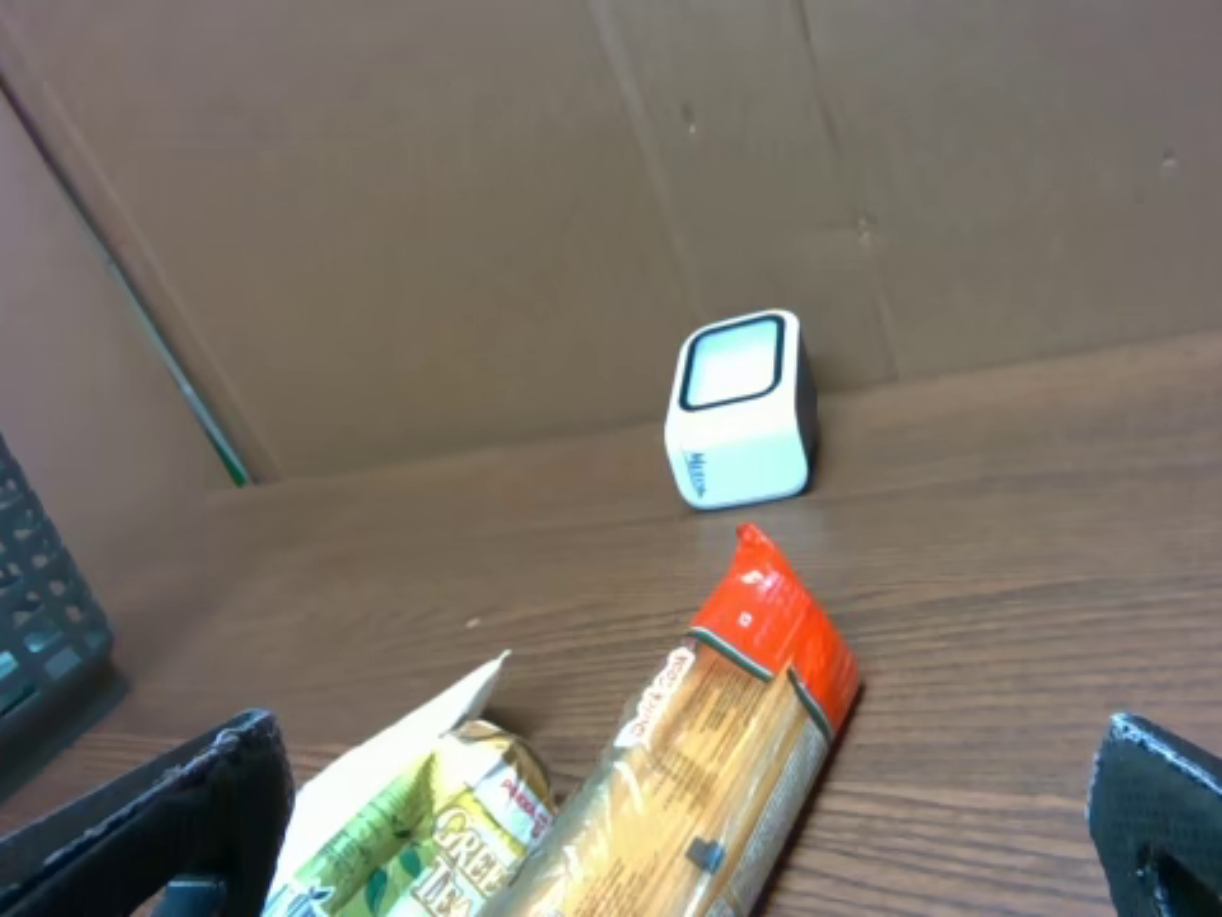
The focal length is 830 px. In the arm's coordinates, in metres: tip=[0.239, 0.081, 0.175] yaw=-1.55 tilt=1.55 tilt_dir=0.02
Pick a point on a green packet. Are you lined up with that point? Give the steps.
Green packet: pixel (426, 844)
Going straight down, the gripper lands: below the image
Offset right in the image ≈ -0.158 m
Offset up in the image ≈ 0.146 m
Image right, in the arm's axes = (cos(yaw), sin(yaw)) = (cos(-1.55), sin(-1.55)) = (0.021, -1.000)
Image up, in the arm's axes = (-sin(yaw), cos(yaw)) = (1.000, 0.021)
Move = offset right × image right + offset up × image up = -0.158 × (0.021, -1.000) + 0.146 × (1.000, 0.021) = (0.143, 0.161) m
New position = tip + move = (0.239, 0.081) + (0.143, 0.161) = (0.382, 0.242) m
Length of the move = √(0.143² + 0.161²) = 0.215 m
Lined up (within 0.02 m)? 0.215 ≥ 0.02, so no
